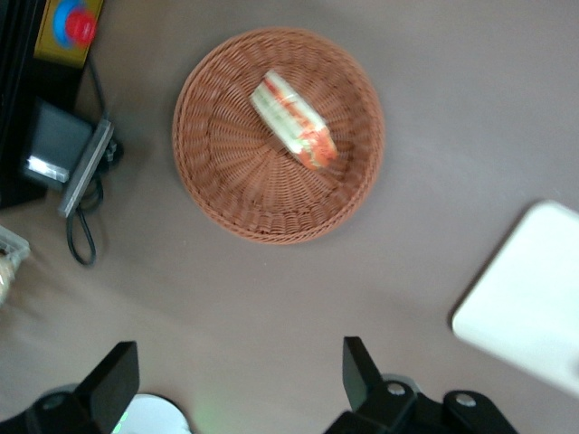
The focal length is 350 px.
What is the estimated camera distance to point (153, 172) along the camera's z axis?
1.854 feet

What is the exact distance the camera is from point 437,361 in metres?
0.632

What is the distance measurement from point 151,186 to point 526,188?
594 millimetres

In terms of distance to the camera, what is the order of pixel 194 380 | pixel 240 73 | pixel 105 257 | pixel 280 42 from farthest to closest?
pixel 194 380 > pixel 105 257 > pixel 240 73 > pixel 280 42

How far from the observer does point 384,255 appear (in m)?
0.584

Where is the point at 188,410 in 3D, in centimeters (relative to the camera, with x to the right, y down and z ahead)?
(-20.6, 37.5, 69.3)

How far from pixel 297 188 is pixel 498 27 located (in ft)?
1.176

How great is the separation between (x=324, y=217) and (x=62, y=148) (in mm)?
382

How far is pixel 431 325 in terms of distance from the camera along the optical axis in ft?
2.015

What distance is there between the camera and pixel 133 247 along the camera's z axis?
0.604m

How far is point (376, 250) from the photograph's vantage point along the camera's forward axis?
58.2 cm

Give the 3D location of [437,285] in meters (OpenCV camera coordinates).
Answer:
(0.246, 0.108, 0.593)

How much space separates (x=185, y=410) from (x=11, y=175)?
51.9 cm

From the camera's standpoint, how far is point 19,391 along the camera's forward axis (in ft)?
2.306

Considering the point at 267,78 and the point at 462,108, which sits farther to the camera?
the point at 462,108

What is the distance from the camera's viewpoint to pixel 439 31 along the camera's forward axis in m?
0.489

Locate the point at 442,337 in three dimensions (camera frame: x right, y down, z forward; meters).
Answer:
(0.267, 0.206, 0.619)

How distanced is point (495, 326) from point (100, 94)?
75.1cm

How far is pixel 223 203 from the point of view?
53.6 cm

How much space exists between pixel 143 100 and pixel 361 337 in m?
0.536

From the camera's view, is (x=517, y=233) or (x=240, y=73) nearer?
(x=240, y=73)

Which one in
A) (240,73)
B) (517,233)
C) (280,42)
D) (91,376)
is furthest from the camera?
(517,233)

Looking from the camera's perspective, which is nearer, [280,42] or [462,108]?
[280,42]
